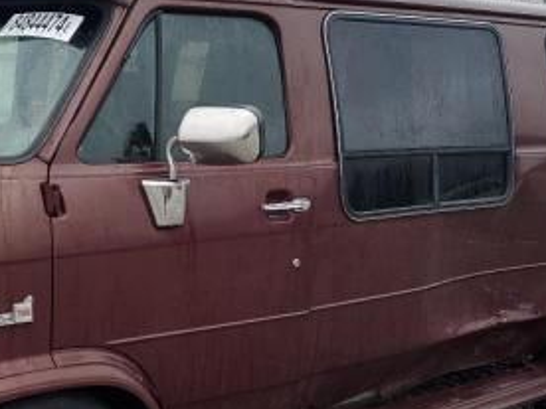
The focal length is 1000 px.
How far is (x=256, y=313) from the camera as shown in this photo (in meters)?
3.83

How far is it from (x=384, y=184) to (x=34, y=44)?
1582mm

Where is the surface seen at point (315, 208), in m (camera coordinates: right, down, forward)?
(0.16, 0.02, 3.97)

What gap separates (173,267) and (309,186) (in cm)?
71

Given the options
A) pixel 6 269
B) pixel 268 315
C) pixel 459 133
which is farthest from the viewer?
pixel 459 133

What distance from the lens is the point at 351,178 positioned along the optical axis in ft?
13.5

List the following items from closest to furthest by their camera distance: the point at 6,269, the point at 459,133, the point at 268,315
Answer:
1. the point at 6,269
2. the point at 268,315
3. the point at 459,133

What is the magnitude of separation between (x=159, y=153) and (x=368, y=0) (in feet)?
4.21

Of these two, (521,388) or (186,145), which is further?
(521,388)

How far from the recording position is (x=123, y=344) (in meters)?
3.44

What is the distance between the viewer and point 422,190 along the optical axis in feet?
14.7

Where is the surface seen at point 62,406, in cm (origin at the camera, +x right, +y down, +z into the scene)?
(-70, 67, 325)

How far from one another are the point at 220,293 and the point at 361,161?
889mm

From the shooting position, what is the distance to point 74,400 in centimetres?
330

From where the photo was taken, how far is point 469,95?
4789 mm

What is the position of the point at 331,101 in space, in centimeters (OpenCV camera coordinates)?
(23, -41, 410)

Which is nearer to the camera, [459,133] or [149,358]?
[149,358]

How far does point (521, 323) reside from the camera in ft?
16.8

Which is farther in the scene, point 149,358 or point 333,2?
point 333,2

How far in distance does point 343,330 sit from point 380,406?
0.68 meters

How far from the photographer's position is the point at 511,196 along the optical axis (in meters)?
4.91

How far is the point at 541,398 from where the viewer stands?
17.1ft

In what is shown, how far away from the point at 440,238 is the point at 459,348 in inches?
25.8
